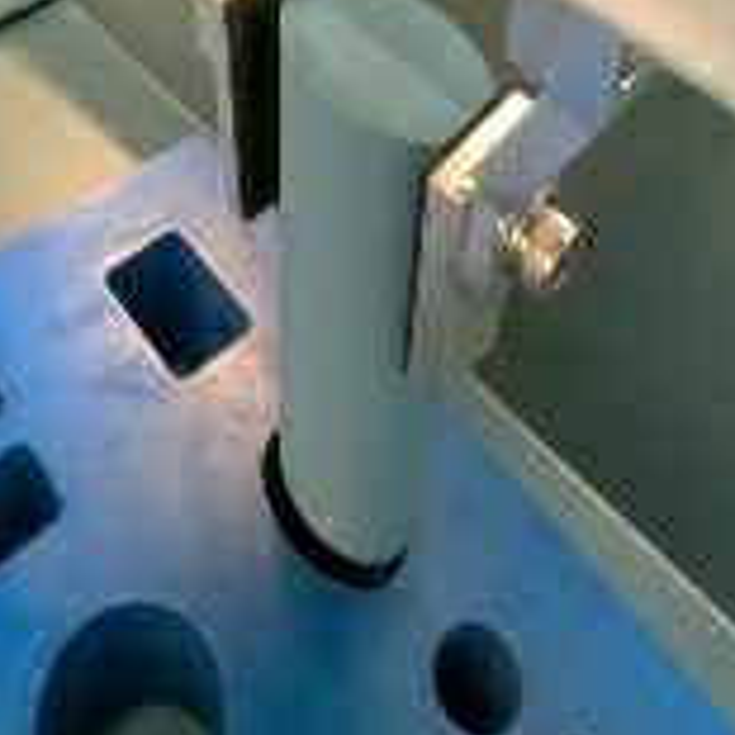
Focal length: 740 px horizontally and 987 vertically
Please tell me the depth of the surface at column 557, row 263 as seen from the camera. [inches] 4.3
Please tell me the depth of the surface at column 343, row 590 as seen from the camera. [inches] 7.4
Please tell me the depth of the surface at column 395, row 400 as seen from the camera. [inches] 6.0
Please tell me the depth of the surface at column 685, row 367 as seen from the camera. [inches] 9.8
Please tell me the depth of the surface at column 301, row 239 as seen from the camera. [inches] 5.4
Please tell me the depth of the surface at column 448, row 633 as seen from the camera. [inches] 7.3
